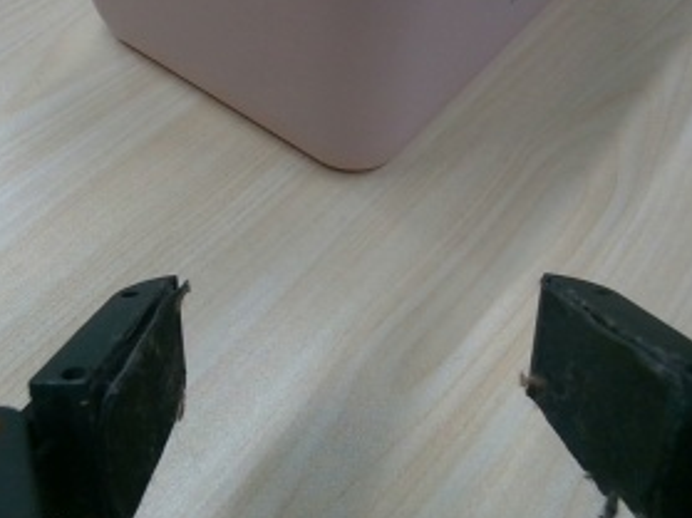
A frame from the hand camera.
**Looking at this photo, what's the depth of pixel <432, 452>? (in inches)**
5.6 in.

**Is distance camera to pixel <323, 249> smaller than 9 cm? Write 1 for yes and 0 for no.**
0

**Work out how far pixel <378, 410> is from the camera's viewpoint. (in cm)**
14.8 cm.

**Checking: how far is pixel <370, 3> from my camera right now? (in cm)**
13.1 cm.

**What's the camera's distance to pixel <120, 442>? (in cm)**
6.9 cm.

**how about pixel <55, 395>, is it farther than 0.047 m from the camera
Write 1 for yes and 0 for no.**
1

